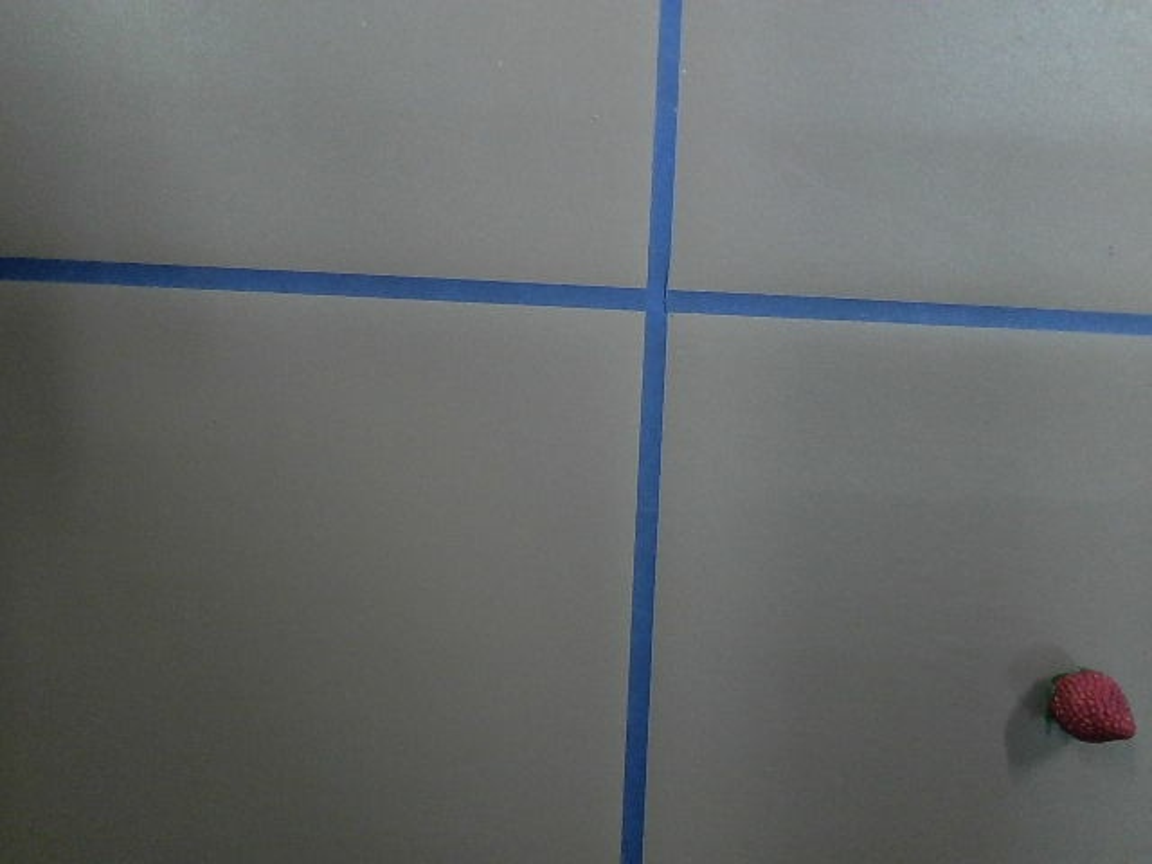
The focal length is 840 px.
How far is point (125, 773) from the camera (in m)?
0.369
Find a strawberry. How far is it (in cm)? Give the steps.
Position in the image: (1089, 710)
Edge pixels: (1091, 670), (1091, 742)
Apparent size = 742 − 670 = 72 px
True size ≈ 3.0 cm
Distance from the camera = focal length × true size ÷ apparent size = 840 × 3.0 ÷ 72 = 35.0 cm
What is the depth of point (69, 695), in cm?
36.7
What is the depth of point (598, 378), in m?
0.371
